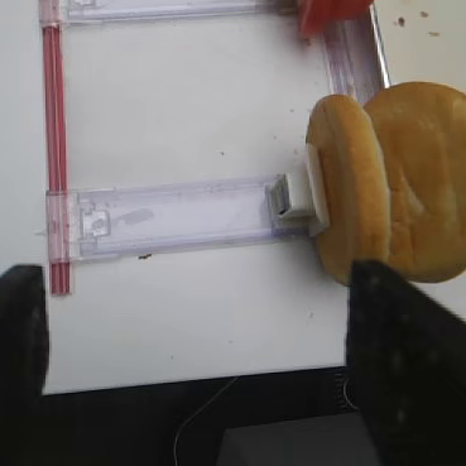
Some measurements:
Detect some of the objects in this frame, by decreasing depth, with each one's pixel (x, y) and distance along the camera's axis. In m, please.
- clear plastic rail: [92, 224]; 0.334 m
- white plastic block: [298, 193]; 0.299 m
- round bread slice: [342, 134]; 0.261 m

